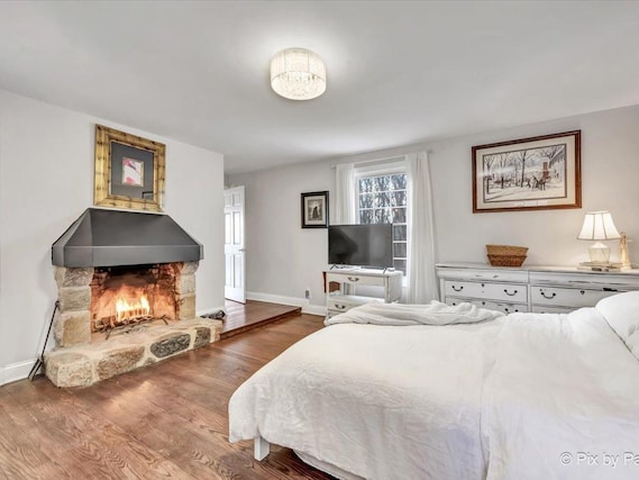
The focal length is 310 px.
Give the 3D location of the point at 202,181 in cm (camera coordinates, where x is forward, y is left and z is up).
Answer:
(426, 159, 80)

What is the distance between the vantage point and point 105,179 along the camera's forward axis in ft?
10.7

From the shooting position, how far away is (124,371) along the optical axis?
112 inches

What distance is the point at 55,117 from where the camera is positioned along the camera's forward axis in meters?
2.94

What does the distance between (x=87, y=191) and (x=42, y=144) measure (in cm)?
51

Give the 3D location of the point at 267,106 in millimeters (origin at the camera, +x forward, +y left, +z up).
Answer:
(2875, 474, 1245)

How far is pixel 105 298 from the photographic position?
3.42 metres

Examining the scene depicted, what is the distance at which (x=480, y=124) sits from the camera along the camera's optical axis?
326 centimetres

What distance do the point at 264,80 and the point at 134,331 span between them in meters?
2.86

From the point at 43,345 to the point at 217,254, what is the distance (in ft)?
6.69

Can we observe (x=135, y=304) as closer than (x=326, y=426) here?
No

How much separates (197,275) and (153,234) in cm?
99

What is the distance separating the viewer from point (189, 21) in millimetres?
1776

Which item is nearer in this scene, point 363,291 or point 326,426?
point 326,426

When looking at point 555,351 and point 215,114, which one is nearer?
point 555,351

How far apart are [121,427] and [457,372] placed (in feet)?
6.80

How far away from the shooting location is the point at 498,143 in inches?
134

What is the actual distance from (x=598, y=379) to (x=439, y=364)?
0.57 meters

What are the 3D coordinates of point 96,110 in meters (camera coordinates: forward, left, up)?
(3.03, 2.14, 1.24)

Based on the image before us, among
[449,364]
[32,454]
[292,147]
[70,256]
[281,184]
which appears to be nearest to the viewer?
[449,364]

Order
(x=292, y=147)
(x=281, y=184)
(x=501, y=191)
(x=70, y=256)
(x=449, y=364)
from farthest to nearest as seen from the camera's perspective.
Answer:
(x=281, y=184) > (x=292, y=147) > (x=501, y=191) > (x=70, y=256) > (x=449, y=364)

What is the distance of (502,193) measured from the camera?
3.42 metres

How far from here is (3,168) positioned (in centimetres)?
265
